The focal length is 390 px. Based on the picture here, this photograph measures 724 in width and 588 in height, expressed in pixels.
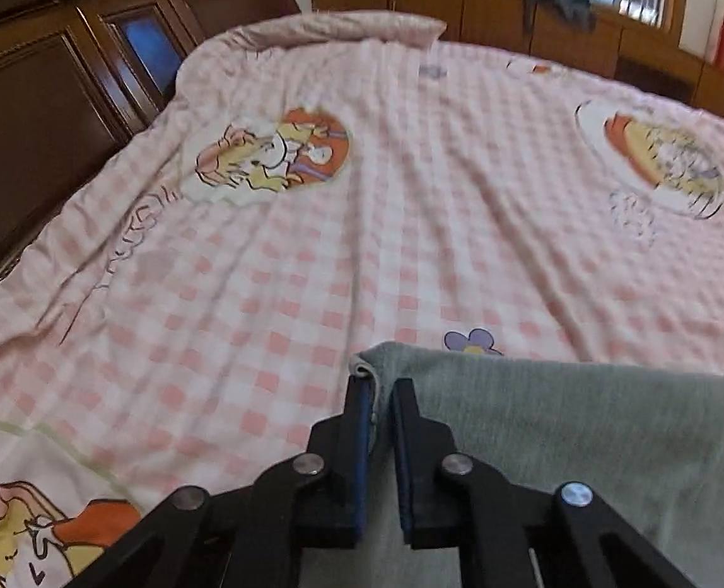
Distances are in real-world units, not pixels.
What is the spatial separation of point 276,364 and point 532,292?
241 millimetres

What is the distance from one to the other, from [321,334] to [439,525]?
244 millimetres

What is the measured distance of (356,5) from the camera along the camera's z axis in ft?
5.228

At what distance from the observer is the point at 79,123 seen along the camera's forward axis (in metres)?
0.397

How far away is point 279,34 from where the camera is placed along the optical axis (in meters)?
0.705

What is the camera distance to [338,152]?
47.7 cm

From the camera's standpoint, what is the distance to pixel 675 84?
143.8 centimetres

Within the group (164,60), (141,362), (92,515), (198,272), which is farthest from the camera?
(164,60)

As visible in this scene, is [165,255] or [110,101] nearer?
[165,255]

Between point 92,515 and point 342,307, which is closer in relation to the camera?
point 92,515

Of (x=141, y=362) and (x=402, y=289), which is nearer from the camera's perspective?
(x=141, y=362)

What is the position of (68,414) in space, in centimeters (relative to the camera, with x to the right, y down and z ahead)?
(-22.2, 9.1, 21.8)

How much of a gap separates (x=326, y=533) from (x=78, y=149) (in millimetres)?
563

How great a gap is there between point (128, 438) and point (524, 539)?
0.263 m

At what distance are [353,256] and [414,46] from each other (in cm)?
64.5

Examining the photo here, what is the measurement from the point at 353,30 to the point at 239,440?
0.826 metres

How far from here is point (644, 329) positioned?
0.304 metres

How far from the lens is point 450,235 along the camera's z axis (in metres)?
0.386

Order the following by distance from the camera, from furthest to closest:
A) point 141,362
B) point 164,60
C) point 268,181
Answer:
point 164,60 → point 268,181 → point 141,362

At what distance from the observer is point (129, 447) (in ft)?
0.710

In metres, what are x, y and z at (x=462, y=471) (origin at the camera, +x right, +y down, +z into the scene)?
(0.020, 0.036, 0.070)

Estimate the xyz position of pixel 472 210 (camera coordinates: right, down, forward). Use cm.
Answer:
(12.5, -9.5, 42.0)

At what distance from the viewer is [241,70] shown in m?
0.657
